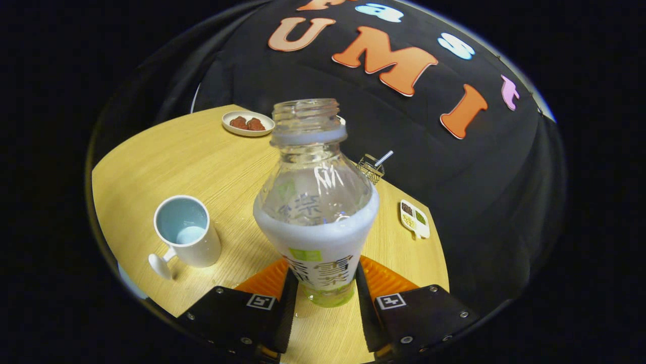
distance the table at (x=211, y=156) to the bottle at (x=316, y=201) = 0.41 m
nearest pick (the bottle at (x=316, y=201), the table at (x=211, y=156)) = The bottle
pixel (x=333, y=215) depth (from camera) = 0.07 m
